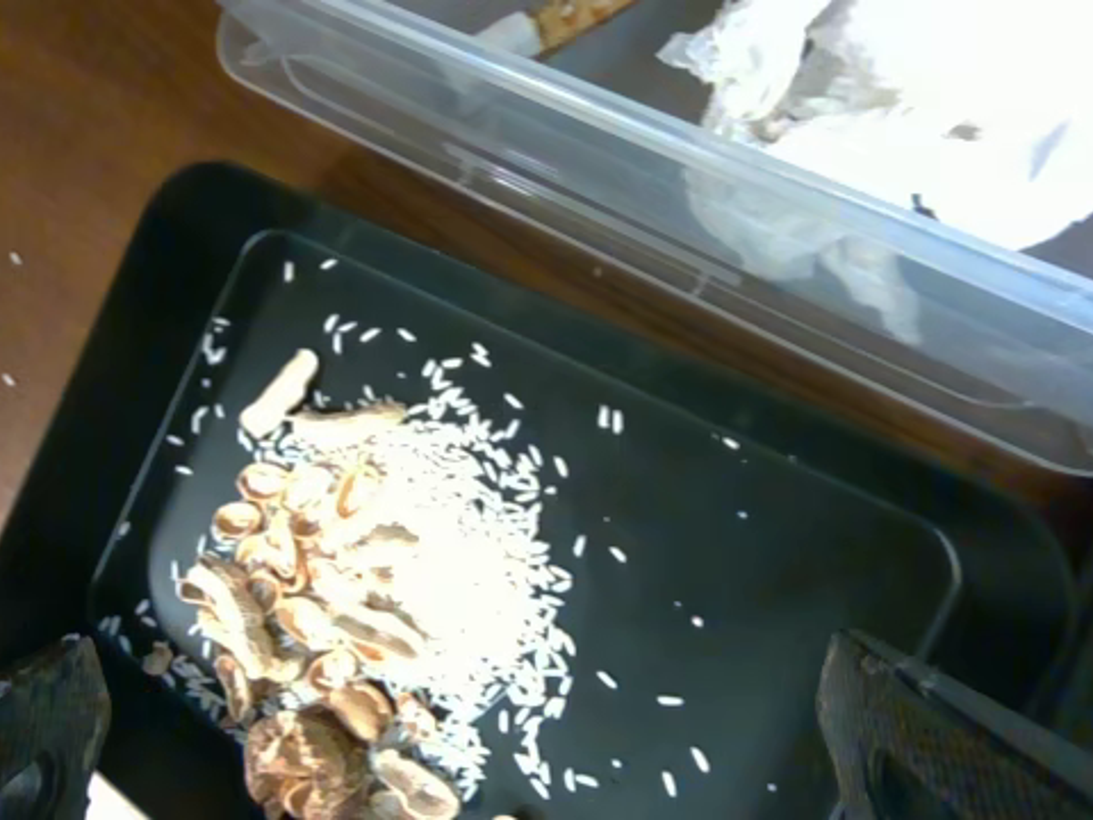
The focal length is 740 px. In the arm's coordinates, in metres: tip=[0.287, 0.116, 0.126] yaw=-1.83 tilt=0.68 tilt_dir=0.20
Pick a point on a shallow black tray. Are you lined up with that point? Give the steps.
Shallow black tray: at (873, 545)
Going straight down, the gripper lands at: (614, 587)
Error right in the picture ~ 0.069 m
Error up in the picture ~ 0.013 m
Picture right, in the arm's axes = (cos(yaw), sin(yaw)) = (cos(-1.83), sin(-1.83)) = (-0.256, -0.967)
Picture up, in the arm's axes = (-sin(yaw), cos(yaw)) = (0.967, -0.256)
Move = error right * picture right + error up * picture up = 0.069 * (-0.256, -0.967) + 0.013 * (0.967, -0.256) = (-0.005, -0.070) m
New position = tip + move = (0.287, 0.116) + (-0.005, -0.070) = (0.282, 0.046) m
Distance to move = sqrt((-0.005)**2 + (-0.070)**2) = 0.070 m
Lined up (within 0.02 m)? 0.070 >= 0.02, so no
